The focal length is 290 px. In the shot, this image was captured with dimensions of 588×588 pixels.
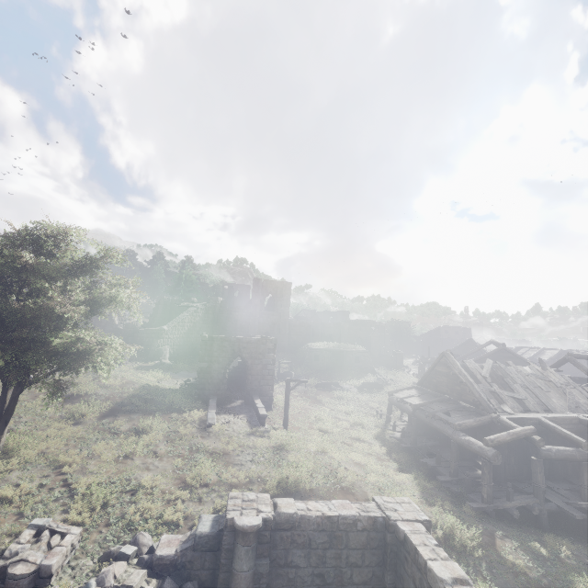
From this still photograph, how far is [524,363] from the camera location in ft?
102

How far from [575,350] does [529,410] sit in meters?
38.9

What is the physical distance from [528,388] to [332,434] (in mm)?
12856

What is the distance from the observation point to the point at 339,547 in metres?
8.52

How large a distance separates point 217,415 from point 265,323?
2650 cm

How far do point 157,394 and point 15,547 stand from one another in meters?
13.0

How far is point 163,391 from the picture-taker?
20906mm

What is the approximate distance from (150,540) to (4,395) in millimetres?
9324

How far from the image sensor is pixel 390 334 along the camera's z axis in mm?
79000

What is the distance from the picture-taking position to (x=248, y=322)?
145 feet

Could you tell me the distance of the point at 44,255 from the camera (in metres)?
12.2

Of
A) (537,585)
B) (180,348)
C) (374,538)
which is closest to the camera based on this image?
(374,538)

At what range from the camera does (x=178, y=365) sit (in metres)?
32.8

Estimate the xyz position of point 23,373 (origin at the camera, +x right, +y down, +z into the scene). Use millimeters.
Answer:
(-9958, 2925, 10820)

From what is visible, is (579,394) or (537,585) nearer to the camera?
(537,585)

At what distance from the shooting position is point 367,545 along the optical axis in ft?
28.3

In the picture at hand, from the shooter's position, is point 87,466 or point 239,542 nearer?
point 239,542

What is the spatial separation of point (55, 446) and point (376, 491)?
14553mm

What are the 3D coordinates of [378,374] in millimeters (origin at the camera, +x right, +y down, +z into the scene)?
(10740, 10160, 37156)

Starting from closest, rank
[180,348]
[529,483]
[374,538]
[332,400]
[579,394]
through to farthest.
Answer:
[374,538]
[529,483]
[579,394]
[332,400]
[180,348]

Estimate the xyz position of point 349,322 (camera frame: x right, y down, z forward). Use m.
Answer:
(14.29, 7.20, 75.56)

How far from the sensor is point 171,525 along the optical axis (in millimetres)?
9922

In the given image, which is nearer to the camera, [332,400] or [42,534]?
[42,534]
